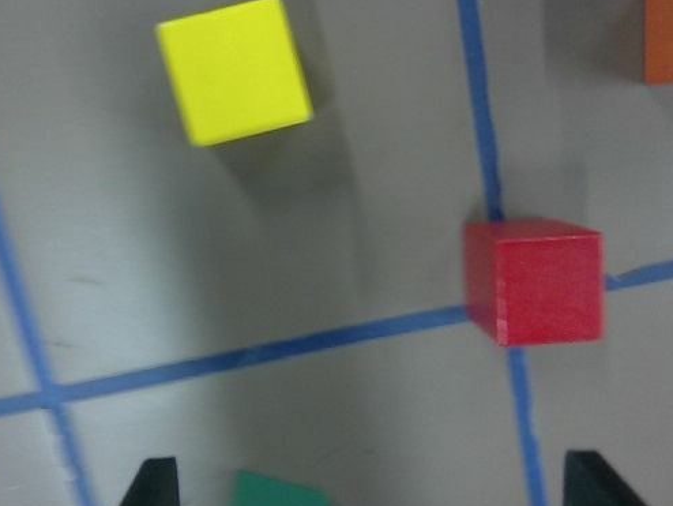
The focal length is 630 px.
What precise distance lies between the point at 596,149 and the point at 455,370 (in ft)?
0.469

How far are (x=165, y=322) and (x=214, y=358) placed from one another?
33 mm

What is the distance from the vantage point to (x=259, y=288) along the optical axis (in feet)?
1.121

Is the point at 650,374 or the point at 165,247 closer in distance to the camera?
the point at 165,247

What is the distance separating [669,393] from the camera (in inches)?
14.66

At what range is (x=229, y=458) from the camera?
0.357 meters

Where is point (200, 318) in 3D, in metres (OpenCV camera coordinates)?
(-0.074, 0.036, 0.342)

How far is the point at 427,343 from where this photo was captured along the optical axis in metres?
0.355

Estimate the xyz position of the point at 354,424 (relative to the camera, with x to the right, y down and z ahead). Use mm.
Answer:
(10, 97, 359)

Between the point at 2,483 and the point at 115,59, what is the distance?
9.55 inches

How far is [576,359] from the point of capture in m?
0.364

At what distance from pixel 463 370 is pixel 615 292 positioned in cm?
9.5

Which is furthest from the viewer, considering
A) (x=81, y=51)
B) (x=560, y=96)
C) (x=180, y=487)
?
(x=180, y=487)

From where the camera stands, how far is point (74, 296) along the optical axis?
335 mm

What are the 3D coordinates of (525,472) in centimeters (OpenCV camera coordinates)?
(11.0, 12.8, 37.4)

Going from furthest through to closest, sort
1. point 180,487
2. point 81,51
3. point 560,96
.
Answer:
1. point 180,487
2. point 560,96
3. point 81,51

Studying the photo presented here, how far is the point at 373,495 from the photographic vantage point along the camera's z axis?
14.45 inches

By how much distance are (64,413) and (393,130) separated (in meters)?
0.237

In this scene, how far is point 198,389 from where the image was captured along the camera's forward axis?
0.349 m

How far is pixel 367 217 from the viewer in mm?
339

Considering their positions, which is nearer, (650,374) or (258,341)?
(258,341)

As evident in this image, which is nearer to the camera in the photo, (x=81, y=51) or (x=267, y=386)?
(x=81, y=51)

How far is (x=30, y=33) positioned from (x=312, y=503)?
0.288m
